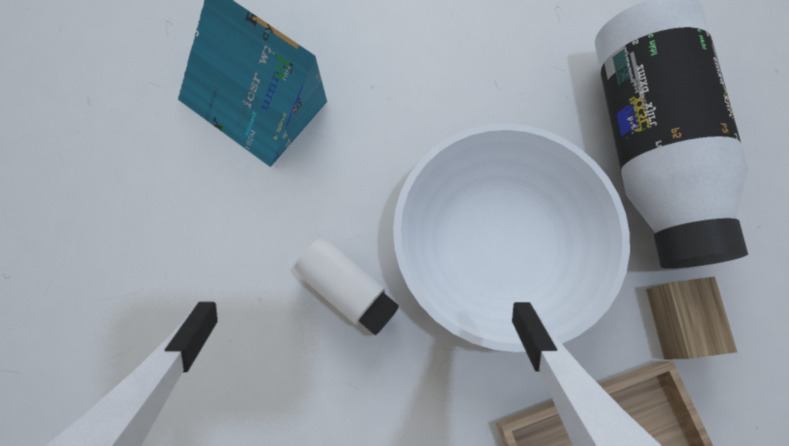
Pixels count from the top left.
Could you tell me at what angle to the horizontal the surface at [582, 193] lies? approximately 53°
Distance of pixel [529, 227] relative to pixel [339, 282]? approximately 86 millimetres
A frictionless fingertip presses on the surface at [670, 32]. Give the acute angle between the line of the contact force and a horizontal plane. approximately 78°
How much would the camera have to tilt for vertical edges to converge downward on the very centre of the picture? approximately 15°
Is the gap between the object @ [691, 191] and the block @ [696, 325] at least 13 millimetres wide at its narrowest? nope
